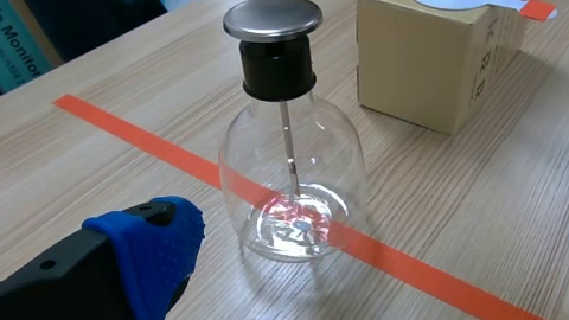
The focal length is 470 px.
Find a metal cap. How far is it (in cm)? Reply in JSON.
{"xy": [267, 19], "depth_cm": 22.4}
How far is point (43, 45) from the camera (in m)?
0.55
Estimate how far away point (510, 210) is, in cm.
33.8
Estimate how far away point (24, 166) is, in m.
0.40
